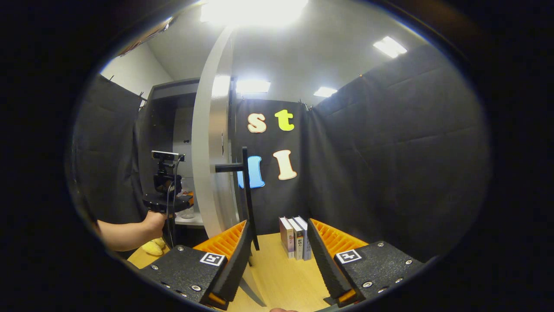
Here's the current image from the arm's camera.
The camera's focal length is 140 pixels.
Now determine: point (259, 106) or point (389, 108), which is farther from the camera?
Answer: Point (259, 106)
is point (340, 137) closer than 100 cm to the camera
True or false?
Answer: True
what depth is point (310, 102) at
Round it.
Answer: 111 cm
